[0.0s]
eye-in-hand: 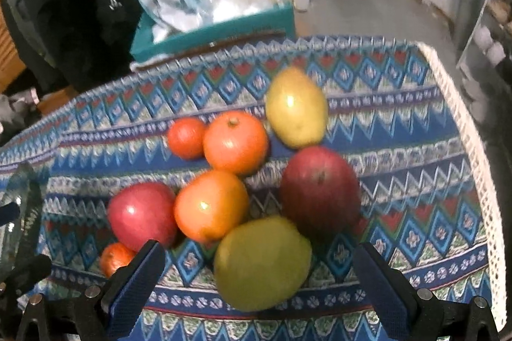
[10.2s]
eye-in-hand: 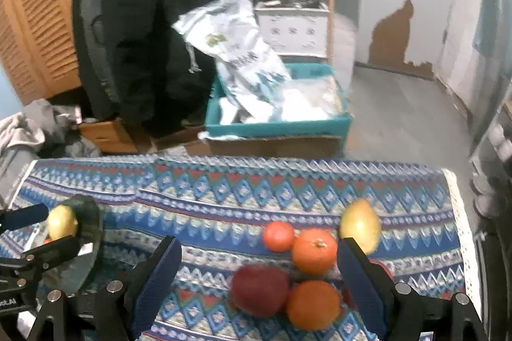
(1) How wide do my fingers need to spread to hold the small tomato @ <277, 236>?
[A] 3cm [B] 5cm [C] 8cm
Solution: [B] 5cm
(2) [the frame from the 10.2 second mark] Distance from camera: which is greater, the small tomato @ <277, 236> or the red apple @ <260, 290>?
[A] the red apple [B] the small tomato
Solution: [B] the small tomato
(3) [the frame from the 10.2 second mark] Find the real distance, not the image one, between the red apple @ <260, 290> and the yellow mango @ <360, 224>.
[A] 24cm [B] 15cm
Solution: [B] 15cm
